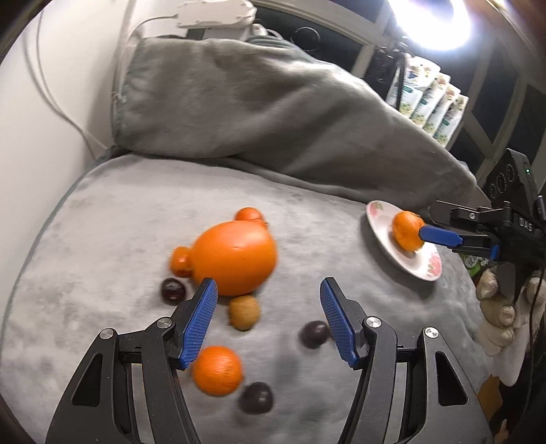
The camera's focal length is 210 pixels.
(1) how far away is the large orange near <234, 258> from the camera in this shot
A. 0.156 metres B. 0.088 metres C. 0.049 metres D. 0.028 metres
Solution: A.
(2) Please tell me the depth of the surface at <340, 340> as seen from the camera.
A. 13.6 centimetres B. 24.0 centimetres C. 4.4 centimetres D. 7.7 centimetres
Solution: D.
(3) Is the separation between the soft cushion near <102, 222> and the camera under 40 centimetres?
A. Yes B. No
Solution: A.
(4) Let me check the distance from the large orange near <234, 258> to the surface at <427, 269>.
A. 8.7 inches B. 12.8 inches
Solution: B.
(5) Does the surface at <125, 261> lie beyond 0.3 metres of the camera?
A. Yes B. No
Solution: B.
